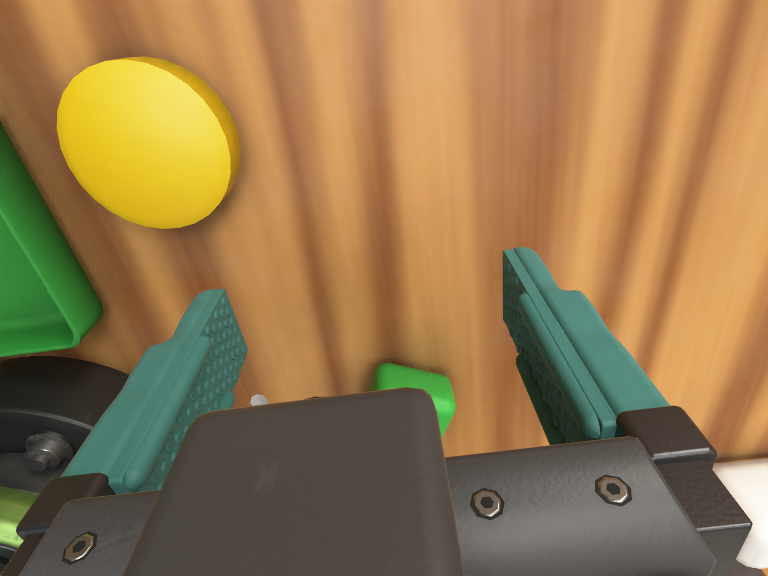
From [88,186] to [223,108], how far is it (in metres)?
0.07

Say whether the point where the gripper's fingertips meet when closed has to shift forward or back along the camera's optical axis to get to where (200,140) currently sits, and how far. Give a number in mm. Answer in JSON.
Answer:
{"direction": "forward", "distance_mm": 35}

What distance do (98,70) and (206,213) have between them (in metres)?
0.07

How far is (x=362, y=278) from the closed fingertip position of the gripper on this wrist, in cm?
9.9

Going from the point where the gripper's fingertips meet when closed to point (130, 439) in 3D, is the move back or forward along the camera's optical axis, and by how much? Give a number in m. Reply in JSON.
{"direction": "back", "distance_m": 0.060}

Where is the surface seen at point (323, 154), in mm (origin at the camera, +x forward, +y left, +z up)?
(219, 30, 66)

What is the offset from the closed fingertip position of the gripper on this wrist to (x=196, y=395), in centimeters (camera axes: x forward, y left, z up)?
(-3.6, 4.6, -2.4)

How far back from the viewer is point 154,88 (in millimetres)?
182

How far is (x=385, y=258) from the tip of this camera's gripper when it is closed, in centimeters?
9.4

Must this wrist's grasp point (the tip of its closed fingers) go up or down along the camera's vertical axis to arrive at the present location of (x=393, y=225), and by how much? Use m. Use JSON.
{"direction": "up", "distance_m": 0.039}

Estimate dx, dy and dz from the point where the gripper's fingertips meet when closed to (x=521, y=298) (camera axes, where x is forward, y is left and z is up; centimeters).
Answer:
(-3.4, -4.4, 0.2)

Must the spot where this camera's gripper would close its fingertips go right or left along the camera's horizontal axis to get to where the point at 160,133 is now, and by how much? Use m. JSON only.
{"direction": "left", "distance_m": 0.090}

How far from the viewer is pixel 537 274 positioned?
0.13 metres

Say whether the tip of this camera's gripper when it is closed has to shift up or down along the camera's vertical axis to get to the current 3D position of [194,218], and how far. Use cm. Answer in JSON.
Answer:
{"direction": "up", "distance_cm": 3.9}

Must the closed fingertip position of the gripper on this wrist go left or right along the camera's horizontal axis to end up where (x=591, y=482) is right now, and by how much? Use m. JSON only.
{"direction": "right", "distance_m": 0.036}

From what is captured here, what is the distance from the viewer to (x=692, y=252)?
25.3cm

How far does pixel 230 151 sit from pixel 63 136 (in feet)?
0.23

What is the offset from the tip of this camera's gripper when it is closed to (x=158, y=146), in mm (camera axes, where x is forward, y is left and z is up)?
(34, 92, 66)

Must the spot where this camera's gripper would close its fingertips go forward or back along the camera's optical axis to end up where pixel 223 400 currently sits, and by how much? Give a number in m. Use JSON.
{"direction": "back", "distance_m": 0.020}

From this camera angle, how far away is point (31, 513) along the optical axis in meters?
0.08
